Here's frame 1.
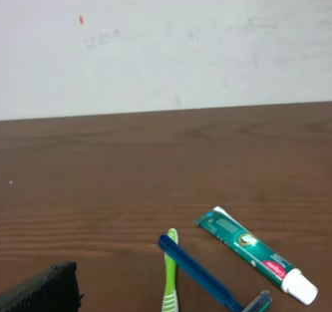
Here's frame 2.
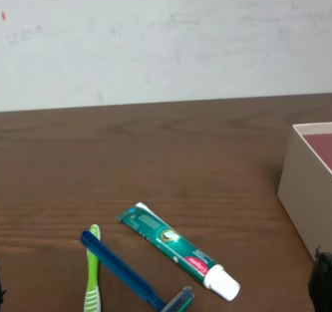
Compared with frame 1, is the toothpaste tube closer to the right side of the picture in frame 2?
no

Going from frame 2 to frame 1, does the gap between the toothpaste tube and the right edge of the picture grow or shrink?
shrink

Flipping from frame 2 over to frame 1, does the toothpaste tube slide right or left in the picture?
right

